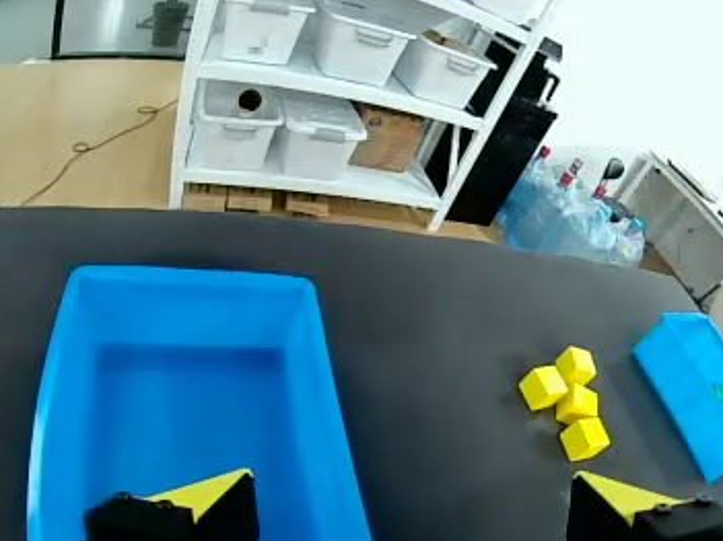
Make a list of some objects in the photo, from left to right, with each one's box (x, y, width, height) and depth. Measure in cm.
- cardboard box: [181, 183, 46, 29]; 142.2 cm
- white metal shelf: [183, 156, 258, 54]; 178.4 cm
- white plastic storage box: [192, 82, 90, 89]; 129.2 cm
- white metal shelf: [198, 33, 284, 97]; 121.0 cm
- white plastic storage box: [278, 93, 89, 88]; 141.5 cm
- white plastic storage box: [315, 0, 99, 86]; 119.7 cm
- cardboard box: [350, 103, 74, 70]; 168.2 cm
- white plastic storage box: [395, 33, 101, 76]; 136.7 cm
- plastic water bottle: [498, 146, 58, 99]; 190.4 cm
- yellow cube: [519, 366, 47, 45]; 38.4 cm
- yellow cube: [556, 346, 41, 39]; 42.4 cm
- yellow cube: [556, 383, 43, 41]; 38.8 cm
- yellow cube: [560, 418, 50, 43]; 36.0 cm

